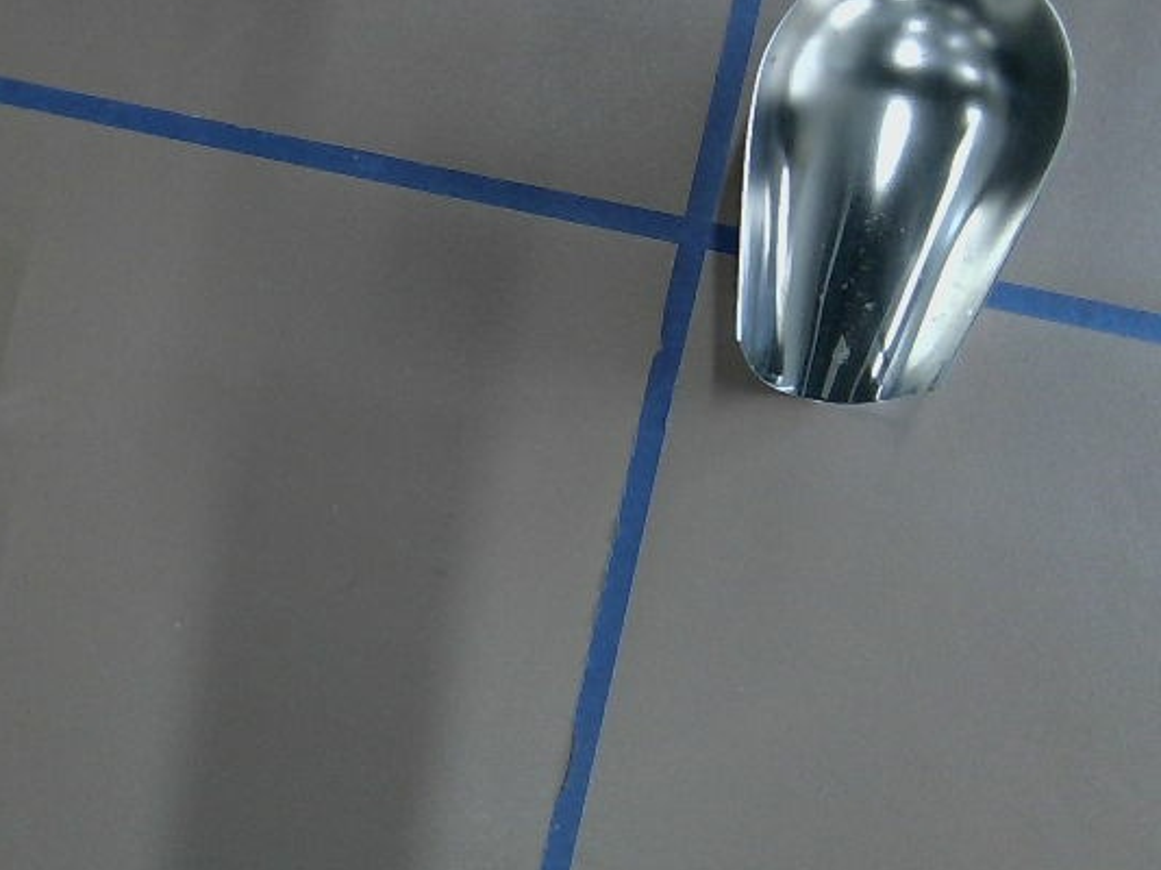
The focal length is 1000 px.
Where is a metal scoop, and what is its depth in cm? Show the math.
Pixel: (916, 81)
Edges: (764, 54), (1036, 190)
Size in the image = sqrt((1036 - 764)^2 + (190 - 54)^2) = 304 px
True size ≈ 9.6 cm
Depth = focal length * true size / size in the image = 1000 * 9.6 / 304 = 31.6 cm
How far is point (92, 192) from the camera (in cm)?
37.6
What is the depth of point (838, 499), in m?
0.352
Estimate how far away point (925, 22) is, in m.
0.322
